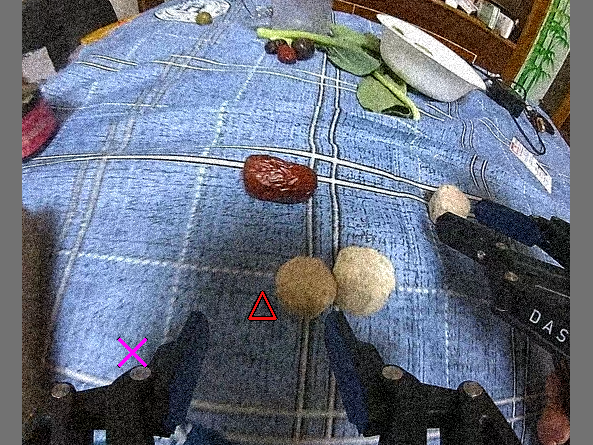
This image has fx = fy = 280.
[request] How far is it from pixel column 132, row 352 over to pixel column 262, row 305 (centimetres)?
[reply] About 7.0 centimetres, straight-line.
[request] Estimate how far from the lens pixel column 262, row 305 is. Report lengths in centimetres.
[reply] That's 13.7 centimetres.
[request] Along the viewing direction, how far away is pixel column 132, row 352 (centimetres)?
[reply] Looks like 11.1 centimetres.
